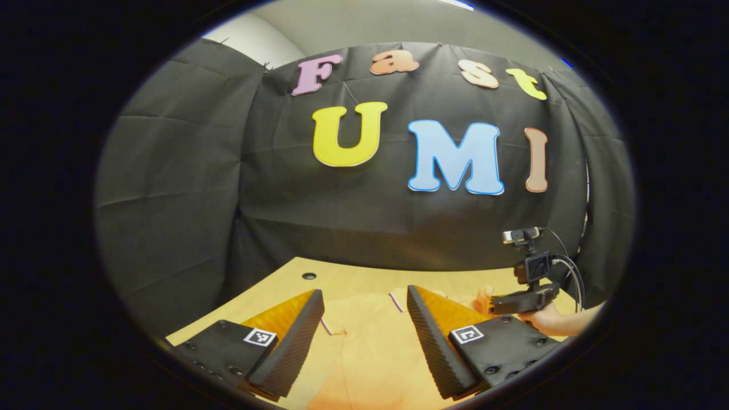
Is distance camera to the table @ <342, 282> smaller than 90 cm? yes
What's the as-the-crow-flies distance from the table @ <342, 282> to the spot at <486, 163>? 78.5 cm
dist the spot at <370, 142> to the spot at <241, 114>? 97.0 cm
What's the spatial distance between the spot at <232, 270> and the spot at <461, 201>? 137.0 cm
